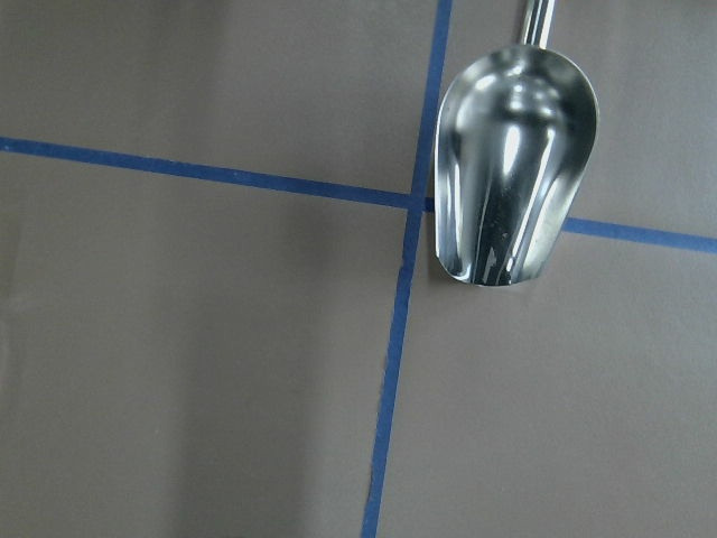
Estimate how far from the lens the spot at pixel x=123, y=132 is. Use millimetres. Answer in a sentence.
From the viewpoint of this photo, the spot at pixel x=123, y=132 is 359 millimetres away.

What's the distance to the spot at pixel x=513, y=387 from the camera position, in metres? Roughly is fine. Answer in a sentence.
The estimated depth of the spot at pixel x=513, y=387 from the camera is 0.35 metres.

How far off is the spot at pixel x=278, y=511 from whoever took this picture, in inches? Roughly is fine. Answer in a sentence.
Looking through the camera, the spot at pixel x=278, y=511 is about 14 inches away.

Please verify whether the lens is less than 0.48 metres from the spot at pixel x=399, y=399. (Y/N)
Y.

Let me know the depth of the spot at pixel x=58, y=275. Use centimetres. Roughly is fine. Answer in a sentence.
In this image, the depth of the spot at pixel x=58, y=275 is roughly 36 centimetres.

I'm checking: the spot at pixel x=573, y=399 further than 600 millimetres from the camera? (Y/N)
N.

